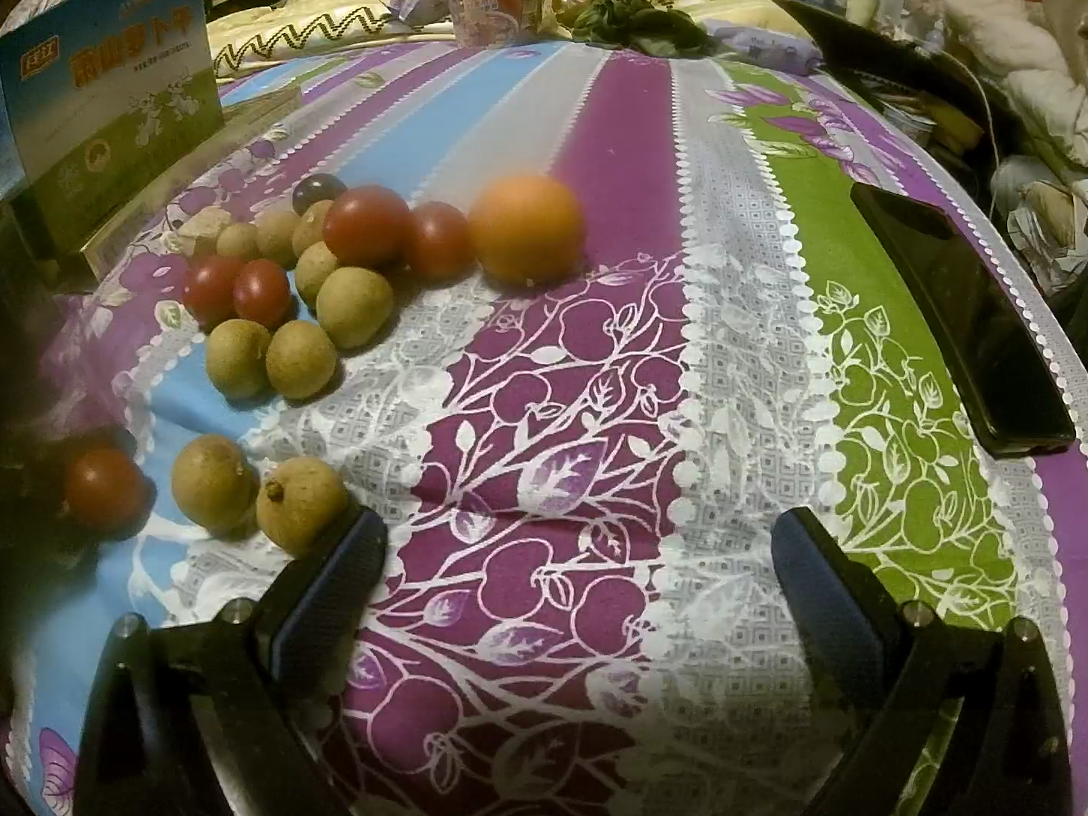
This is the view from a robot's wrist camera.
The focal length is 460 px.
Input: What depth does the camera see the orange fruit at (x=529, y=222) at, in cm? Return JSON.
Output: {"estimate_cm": 13.7}
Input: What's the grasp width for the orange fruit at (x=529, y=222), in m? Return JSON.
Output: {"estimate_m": 0.038}
